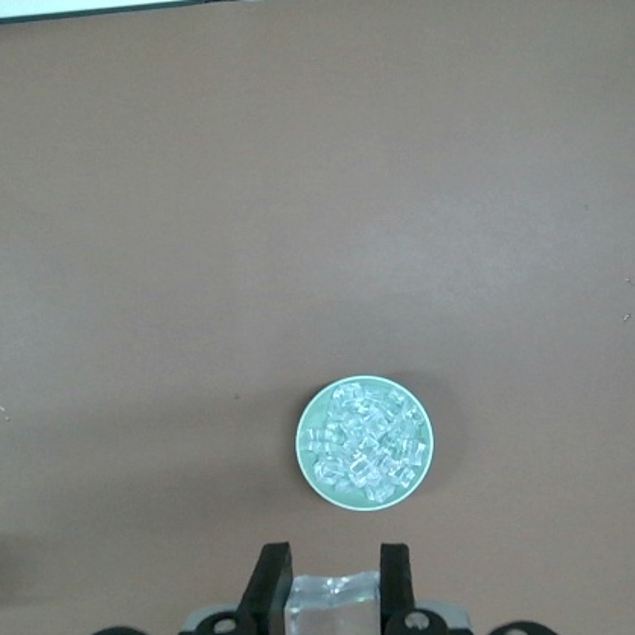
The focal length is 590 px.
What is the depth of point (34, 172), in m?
0.60
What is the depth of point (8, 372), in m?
0.61
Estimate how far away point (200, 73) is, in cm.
59.1
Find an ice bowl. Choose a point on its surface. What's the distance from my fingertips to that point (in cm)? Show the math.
Where the fingertips would meet: pixel (334, 575), depth ≈ 16.4 cm
Ice bowl: pixel (365, 441), depth ≈ 58.4 cm
Forward = object depth - fingertip depth = 58.4 - 16.4 = 42.0 cm
Right of the fingertips ≈ 0.4 cm
Down from the fingertips ≈ 2.0 cm
Straight-line distance = √(forward² + right² + down²) = √(42.0² + 0.4² + 2.0²) = 42.0 cm
